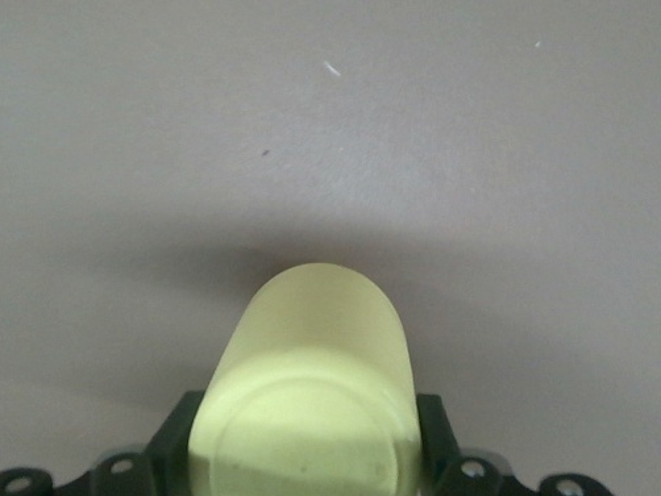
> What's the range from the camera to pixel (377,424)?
approximately 119 mm
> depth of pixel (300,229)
approximately 230 mm
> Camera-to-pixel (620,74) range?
approximately 222 mm
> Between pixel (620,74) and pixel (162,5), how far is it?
approximately 208 mm
